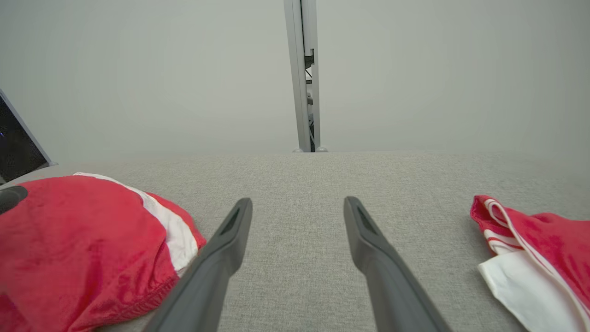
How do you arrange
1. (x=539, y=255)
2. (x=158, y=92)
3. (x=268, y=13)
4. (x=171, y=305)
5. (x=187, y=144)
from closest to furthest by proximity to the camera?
(x=171, y=305) → (x=539, y=255) → (x=268, y=13) → (x=158, y=92) → (x=187, y=144)

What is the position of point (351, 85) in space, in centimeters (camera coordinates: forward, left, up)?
(57.7, -14.4, 25.2)

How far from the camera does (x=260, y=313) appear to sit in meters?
0.16

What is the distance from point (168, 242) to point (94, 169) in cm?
34.8

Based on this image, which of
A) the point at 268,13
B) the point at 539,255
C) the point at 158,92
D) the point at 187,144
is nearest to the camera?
the point at 539,255

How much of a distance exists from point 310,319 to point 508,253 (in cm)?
15.5

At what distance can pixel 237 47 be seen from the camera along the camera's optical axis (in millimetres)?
556

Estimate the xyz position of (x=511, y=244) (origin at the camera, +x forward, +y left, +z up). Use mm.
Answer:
(174, -172, -48)

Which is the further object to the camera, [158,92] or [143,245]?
[158,92]

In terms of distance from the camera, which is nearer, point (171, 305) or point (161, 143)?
point (171, 305)

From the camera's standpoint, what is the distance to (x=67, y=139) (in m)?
0.77

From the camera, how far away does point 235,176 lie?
0.33 m

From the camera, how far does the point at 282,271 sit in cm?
18.9

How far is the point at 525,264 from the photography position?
0.503 ft

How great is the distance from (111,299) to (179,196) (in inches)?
6.32

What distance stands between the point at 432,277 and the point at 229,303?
0.517 ft

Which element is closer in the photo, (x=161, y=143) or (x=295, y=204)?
(x=295, y=204)

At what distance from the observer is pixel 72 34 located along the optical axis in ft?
1.88

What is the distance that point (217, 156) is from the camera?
16.39 inches

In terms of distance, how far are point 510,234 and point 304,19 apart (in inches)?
22.04

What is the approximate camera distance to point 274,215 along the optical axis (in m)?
0.25

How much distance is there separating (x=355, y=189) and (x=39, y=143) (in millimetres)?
1146

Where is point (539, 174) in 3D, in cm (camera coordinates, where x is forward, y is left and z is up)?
(28.4, -32.2, 1.2)
